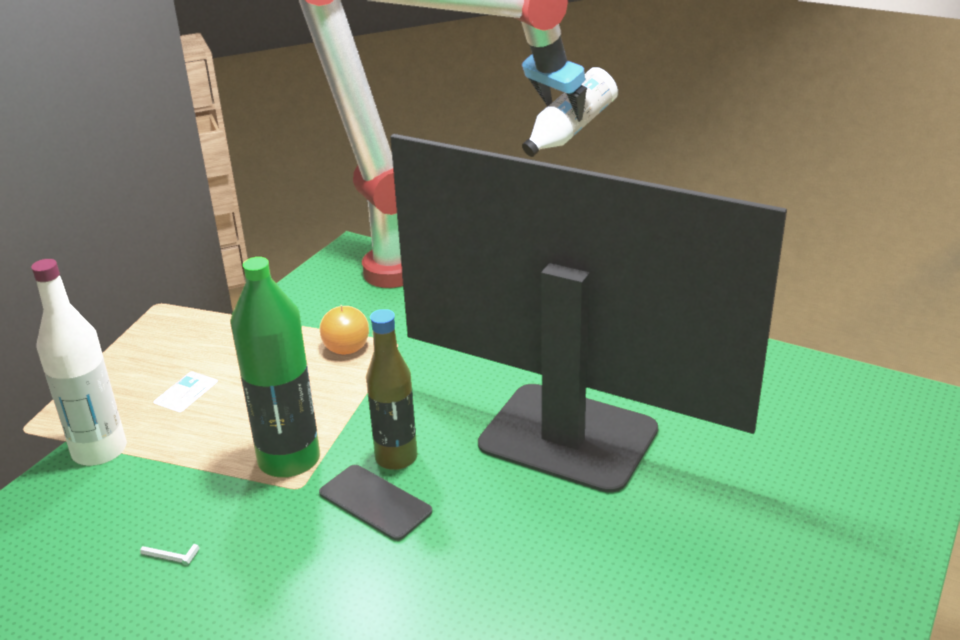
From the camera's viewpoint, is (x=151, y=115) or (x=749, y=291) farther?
(x=151, y=115)

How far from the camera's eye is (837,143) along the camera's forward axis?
3.83m

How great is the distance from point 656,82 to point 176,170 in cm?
275.2

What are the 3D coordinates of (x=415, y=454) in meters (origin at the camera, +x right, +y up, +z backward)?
(-0.089, -0.185, -1.455)

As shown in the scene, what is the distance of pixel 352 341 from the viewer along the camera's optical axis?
64.56 inches

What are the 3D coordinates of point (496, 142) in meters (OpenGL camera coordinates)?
(0.061, 0.660, -3.931)

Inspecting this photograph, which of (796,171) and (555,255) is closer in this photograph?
(555,255)

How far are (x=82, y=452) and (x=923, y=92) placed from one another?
374.7 centimetres

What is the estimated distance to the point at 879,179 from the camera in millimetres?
3573

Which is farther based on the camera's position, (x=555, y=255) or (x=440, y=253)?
(x=440, y=253)

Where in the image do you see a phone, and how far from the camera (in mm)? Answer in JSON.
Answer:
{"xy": [376, 501], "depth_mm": 1381}

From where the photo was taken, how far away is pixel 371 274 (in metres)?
1.83

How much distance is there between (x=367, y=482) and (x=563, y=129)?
778 millimetres

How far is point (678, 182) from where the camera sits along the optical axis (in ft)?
11.82

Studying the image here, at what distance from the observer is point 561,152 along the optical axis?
12.592 ft

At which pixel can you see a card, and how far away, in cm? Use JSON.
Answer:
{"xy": [185, 392], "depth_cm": 160.5}

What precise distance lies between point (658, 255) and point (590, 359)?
0.20 m

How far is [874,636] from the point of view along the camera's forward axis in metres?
1.18

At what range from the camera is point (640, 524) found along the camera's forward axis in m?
1.34
